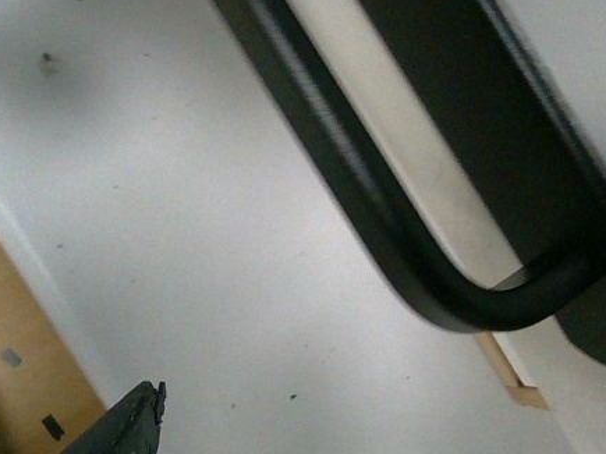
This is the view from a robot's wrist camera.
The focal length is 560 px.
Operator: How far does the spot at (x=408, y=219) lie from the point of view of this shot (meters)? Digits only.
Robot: 0.084
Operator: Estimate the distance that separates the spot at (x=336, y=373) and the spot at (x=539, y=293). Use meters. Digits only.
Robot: 0.197
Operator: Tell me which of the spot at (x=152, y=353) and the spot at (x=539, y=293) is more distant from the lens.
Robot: spot at (x=152, y=353)
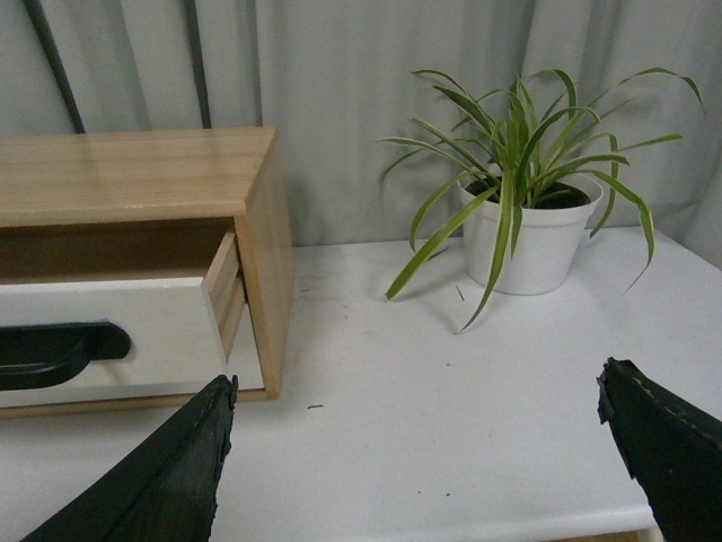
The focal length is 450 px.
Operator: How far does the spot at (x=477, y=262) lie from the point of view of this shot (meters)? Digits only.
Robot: 0.656
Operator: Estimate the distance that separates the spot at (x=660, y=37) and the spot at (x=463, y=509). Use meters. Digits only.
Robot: 0.671
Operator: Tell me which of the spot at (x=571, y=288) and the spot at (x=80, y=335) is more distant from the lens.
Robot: spot at (x=571, y=288)
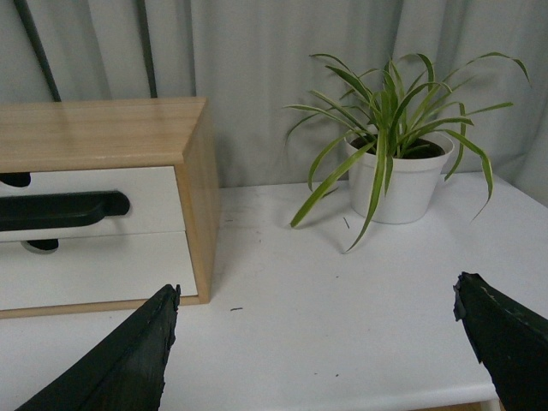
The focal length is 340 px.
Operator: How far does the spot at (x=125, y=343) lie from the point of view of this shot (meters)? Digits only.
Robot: 0.074
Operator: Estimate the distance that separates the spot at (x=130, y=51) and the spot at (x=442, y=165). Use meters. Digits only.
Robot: 0.591
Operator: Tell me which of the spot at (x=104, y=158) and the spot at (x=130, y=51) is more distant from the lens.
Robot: spot at (x=130, y=51)
